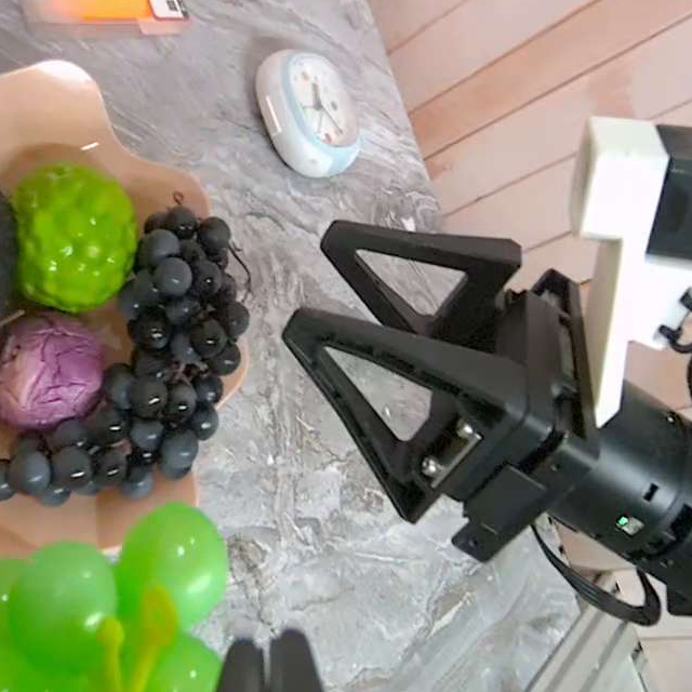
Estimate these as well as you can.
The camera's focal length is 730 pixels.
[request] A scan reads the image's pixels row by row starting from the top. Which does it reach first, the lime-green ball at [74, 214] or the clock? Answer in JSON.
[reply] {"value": "the clock"}
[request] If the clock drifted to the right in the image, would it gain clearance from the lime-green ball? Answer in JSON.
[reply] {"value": "yes"}
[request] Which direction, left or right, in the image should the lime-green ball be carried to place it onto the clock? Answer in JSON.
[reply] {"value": "right"}
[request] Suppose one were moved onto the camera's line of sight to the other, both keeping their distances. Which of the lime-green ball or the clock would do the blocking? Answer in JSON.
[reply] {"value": "the lime-green ball"}
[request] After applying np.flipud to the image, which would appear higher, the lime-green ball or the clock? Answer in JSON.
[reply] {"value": "the lime-green ball"}
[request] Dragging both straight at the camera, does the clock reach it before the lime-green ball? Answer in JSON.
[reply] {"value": "no"}
